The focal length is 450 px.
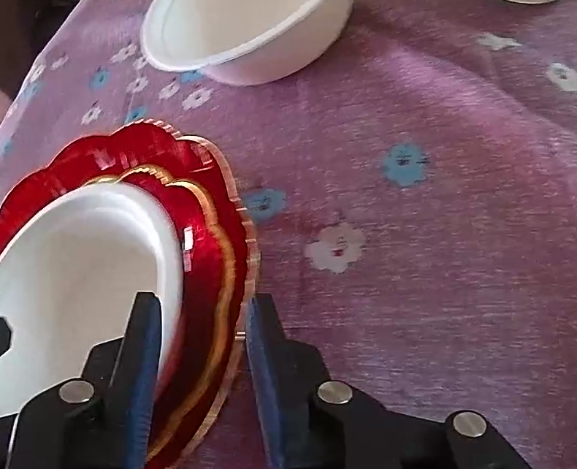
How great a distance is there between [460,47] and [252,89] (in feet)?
0.42

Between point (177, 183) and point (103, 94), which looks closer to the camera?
point (177, 183)

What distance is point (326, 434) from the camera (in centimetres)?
7.9

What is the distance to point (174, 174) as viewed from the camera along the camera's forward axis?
20.0cm

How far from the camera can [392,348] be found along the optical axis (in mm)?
162

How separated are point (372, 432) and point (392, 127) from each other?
16.6cm

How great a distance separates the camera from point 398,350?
0.528ft

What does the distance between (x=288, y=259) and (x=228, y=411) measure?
71 millimetres

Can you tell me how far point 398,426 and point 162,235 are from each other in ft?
0.38

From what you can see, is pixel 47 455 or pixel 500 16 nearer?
pixel 47 455

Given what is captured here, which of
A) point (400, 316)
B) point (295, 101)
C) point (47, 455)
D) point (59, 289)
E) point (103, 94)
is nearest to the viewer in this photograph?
point (47, 455)

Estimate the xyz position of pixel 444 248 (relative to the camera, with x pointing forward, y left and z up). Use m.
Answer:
(0.174, -0.063, -0.006)

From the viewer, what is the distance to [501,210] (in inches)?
6.71

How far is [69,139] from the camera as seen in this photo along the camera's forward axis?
0.33 m

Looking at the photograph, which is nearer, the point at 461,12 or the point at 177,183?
the point at 177,183

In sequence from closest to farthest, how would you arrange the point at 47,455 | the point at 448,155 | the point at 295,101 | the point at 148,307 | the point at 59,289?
the point at 47,455 < the point at 148,307 < the point at 448,155 < the point at 59,289 < the point at 295,101

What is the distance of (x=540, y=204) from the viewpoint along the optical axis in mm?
163

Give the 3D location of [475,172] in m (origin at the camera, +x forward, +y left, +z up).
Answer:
(0.183, -0.082, 0.025)

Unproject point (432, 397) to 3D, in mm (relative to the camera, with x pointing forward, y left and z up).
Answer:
(147, -53, -58)

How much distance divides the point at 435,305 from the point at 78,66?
38.9 centimetres

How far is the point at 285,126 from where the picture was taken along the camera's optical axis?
0.24 m

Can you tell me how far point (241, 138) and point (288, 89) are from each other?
0.134 feet

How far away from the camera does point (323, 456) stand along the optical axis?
74 mm
